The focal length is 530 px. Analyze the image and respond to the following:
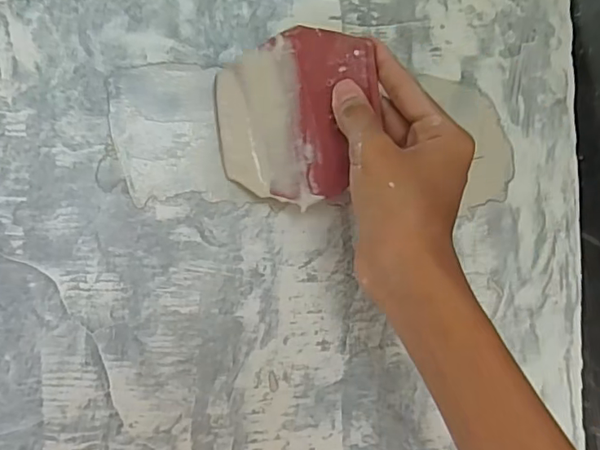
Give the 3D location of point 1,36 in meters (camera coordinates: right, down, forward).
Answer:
(-0.161, -0.102, 0.285)

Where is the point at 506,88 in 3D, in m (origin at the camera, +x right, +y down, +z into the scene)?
(0.147, -0.097, 0.374)

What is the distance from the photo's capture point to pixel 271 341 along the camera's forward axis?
0.317 metres

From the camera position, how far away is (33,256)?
0.282 metres

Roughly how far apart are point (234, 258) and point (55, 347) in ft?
0.353

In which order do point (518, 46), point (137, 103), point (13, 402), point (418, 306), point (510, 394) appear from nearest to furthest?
point (510, 394)
point (418, 306)
point (13, 402)
point (137, 103)
point (518, 46)

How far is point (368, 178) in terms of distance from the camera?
0.842ft

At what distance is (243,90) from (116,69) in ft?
0.238

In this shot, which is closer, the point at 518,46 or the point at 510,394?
the point at 510,394

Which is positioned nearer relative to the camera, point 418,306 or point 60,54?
point 418,306

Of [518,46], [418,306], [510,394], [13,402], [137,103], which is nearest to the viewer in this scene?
[510,394]

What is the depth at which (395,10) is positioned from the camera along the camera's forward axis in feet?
1.166

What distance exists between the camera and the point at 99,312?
0.289 metres

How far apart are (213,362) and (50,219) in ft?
0.396

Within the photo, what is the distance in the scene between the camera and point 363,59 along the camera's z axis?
302 millimetres

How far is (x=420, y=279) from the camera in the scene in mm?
239

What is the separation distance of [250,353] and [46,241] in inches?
5.12

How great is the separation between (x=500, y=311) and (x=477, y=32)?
7.70 inches

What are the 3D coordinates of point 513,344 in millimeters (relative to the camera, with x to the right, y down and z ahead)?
(146, 82, 360)

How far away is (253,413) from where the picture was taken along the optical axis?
31.0 centimetres

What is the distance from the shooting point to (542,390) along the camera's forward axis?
36.3cm

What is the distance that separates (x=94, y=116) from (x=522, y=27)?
0.301m

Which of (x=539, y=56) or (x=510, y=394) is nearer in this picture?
(x=510, y=394)
